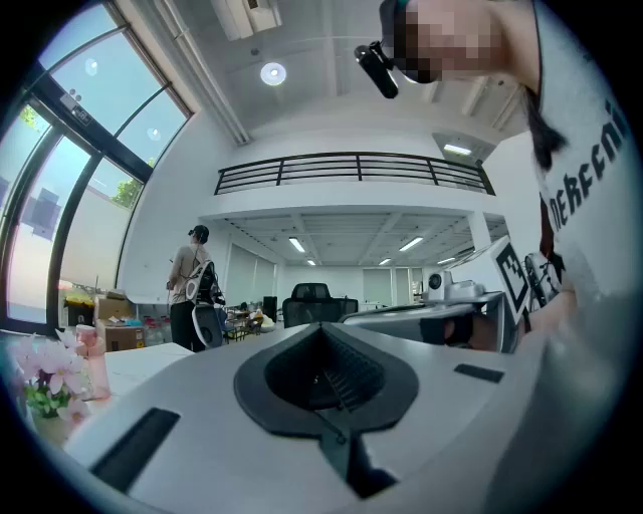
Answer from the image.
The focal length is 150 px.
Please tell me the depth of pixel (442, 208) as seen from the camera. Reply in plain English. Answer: 6.5 ft, roughly.
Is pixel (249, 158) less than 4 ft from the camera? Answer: no
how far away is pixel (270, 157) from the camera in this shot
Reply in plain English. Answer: Somewhere near 9.3 ft.
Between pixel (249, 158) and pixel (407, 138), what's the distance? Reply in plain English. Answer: Roughly 11.8 ft.
